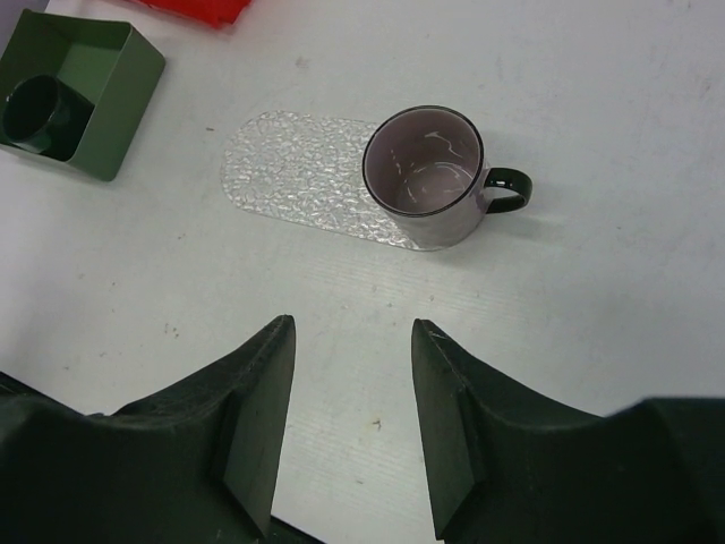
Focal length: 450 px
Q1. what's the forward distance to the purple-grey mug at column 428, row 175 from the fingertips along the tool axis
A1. 9.5in

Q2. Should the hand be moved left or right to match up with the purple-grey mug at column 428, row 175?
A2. Right

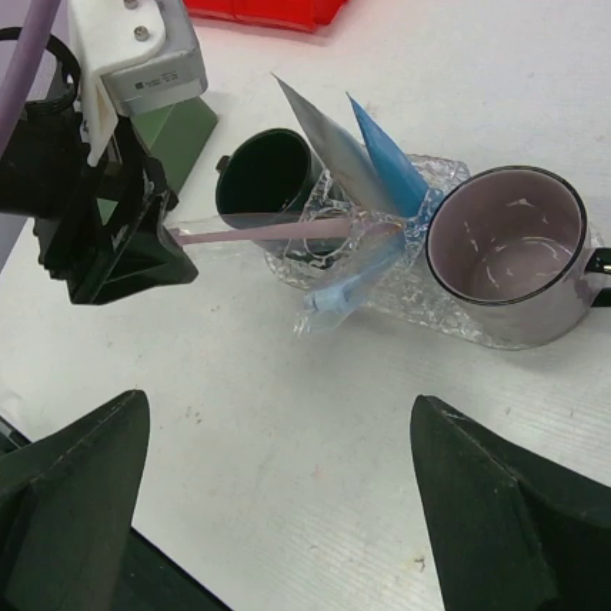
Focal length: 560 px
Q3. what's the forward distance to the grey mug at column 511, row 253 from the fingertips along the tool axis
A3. 8.5in

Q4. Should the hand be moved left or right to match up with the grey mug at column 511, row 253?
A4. Right

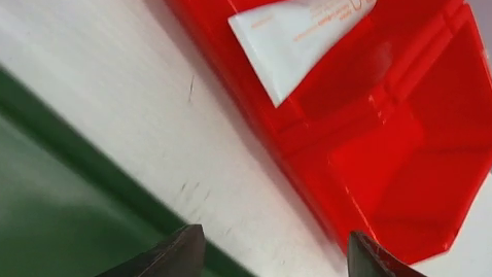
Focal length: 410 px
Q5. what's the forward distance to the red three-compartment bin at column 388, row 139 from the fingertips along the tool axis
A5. 7.3in

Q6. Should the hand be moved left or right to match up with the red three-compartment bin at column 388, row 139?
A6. Right

